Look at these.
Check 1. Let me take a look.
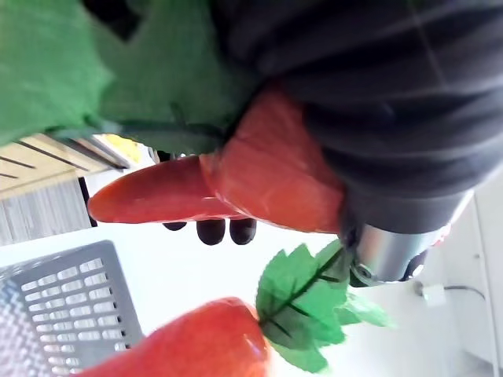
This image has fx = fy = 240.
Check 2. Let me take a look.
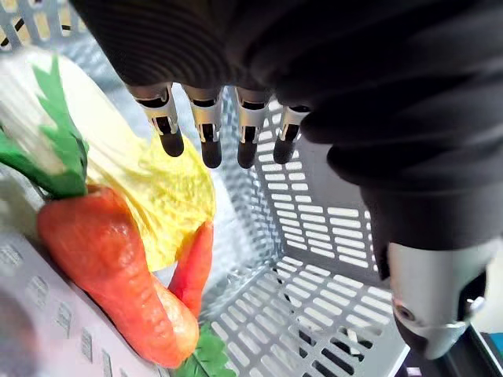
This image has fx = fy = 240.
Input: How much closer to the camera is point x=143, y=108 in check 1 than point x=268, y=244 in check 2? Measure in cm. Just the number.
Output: 28.8
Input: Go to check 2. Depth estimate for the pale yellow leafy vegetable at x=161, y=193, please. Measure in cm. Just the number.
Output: 21.4
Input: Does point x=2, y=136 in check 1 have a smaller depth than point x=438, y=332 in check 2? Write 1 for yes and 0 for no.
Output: 1
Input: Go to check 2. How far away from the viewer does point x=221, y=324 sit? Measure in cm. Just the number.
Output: 28.7
